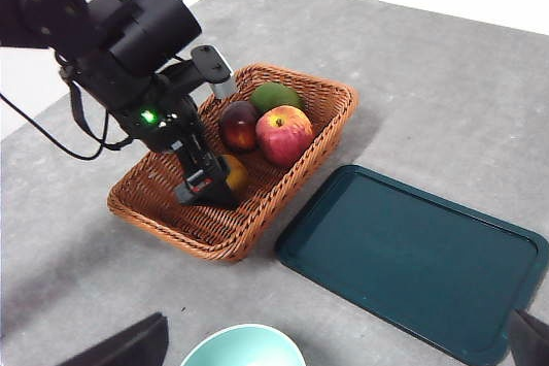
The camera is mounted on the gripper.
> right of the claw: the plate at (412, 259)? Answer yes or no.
Yes.
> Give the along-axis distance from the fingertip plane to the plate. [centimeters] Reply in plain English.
Roughly 34.3 centimetres.
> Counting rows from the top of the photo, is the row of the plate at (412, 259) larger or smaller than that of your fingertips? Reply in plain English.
The row number is smaller for the plate at (412, 259).
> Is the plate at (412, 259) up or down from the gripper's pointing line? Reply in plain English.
Move down.
